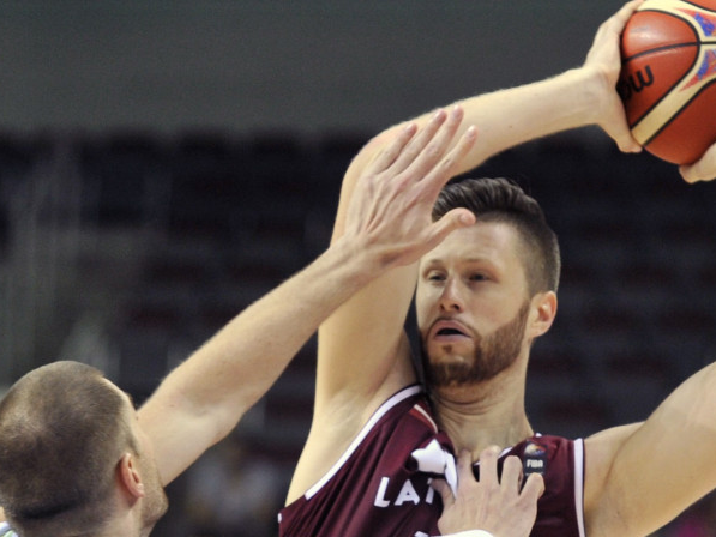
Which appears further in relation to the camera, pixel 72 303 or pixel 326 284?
pixel 72 303

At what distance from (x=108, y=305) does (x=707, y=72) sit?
14.0 meters

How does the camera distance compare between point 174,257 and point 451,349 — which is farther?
point 174,257

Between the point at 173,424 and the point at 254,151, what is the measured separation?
16.0 m

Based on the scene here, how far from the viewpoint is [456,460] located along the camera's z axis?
5620 mm

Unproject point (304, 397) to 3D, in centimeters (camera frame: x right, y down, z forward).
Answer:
(-39, 93, 1725)

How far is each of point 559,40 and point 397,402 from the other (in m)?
17.5

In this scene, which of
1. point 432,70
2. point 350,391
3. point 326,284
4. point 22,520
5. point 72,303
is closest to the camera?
point 22,520

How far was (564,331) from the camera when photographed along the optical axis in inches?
704

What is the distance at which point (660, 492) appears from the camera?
17.5 feet

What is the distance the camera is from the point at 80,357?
52.5 feet

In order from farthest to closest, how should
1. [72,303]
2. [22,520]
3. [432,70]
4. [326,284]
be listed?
[432,70] > [72,303] > [326,284] > [22,520]

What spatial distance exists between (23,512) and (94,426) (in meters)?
0.19

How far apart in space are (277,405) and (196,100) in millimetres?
6612

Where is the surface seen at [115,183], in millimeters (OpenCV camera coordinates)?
(-2051, -716, 20196)

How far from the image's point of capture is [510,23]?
75.8ft

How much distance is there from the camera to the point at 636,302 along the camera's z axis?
18.2m

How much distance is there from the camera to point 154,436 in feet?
16.4

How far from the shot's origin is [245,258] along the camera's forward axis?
1896 centimetres

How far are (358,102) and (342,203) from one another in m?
17.6

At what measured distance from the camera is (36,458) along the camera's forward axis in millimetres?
3944

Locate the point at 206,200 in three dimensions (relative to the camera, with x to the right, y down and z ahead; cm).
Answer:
(-127, -57, 2002)

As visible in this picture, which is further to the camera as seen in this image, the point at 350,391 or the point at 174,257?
the point at 174,257
